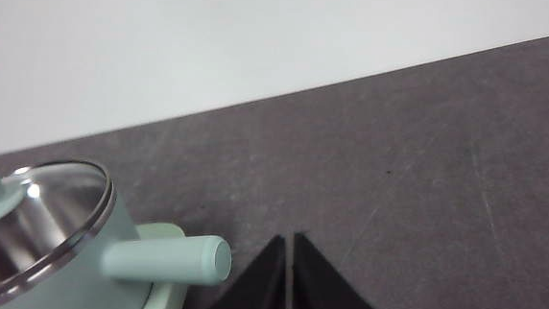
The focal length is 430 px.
How far the fingers are from the steamer @ (59, 300)? Report lengths in meters.
0.214 metres
